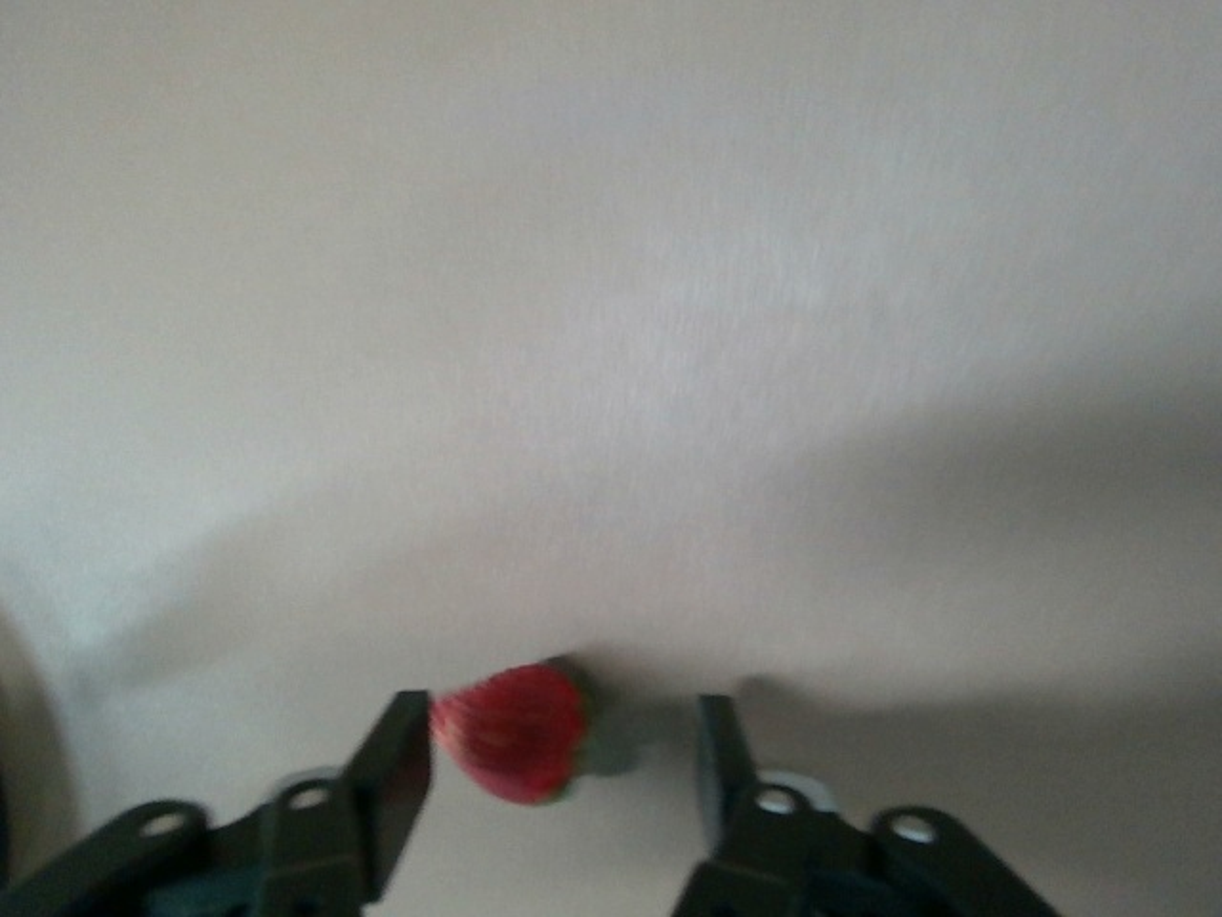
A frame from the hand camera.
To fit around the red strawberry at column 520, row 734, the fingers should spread 1.2 inches.
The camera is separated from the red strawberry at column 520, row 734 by 6.2 inches.
